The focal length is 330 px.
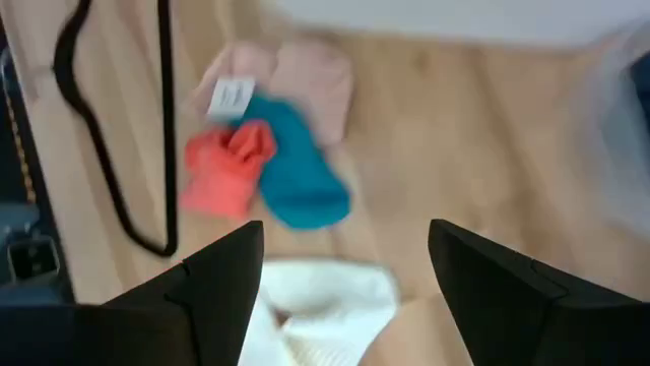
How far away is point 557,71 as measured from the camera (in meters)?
0.264

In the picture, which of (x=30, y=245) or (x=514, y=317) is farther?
(x=30, y=245)

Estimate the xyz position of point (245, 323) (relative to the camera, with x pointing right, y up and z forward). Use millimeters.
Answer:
(-21, -38, 89)

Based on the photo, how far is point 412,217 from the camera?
11.58 inches

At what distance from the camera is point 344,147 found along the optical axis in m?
0.307

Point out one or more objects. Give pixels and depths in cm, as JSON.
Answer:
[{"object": "white cloth", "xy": [323, 306], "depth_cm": 31.1}, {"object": "pale pink cloth", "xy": [289, 75], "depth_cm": 32.0}]

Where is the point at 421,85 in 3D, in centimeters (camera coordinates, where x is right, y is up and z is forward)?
(8.7, 8.6, 29.1)

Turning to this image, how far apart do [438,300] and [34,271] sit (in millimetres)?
429

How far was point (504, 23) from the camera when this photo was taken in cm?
25.4

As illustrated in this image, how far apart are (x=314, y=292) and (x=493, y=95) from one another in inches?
9.32

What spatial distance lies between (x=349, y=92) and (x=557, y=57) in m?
0.170

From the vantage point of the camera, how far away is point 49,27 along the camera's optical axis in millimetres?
399

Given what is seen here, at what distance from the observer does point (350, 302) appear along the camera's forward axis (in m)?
0.303

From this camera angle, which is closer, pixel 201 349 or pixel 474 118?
pixel 201 349

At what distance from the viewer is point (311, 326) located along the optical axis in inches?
12.09

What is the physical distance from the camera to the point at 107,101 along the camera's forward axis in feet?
1.241

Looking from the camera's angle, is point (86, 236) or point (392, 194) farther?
point (86, 236)

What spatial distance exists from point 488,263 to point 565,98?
26.1cm
